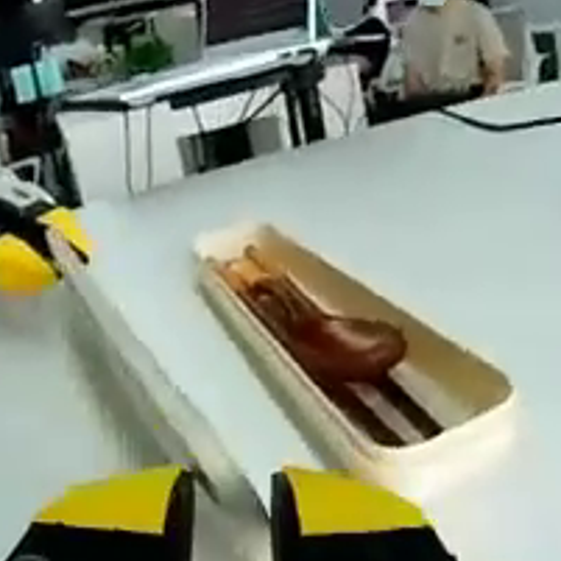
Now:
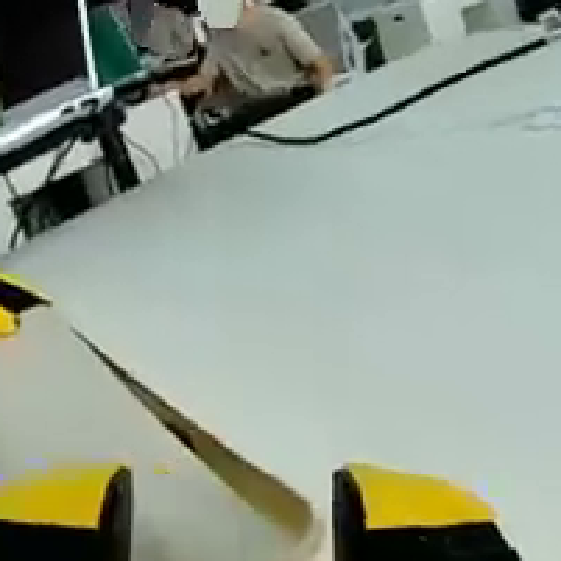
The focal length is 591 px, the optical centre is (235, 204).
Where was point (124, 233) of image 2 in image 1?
[321, 173]
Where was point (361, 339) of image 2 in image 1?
[551, 281]
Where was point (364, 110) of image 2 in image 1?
[553, 110]
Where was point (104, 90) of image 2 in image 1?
[321, 43]
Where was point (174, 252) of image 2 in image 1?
[375, 194]
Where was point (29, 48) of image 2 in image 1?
out of view
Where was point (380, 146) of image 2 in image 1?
out of view
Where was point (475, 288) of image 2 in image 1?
out of view
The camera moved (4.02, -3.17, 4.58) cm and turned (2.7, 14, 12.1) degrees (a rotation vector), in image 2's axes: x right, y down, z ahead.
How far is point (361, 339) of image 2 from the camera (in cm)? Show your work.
Match in image 1: (551, 281)
Lens distortion: too large to triangulate
Depth ≈ 23.3 cm
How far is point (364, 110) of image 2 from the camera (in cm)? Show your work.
Match in image 1: (553, 110)
Lens distortion: too large to triangulate
Depth ≈ 67.2 cm
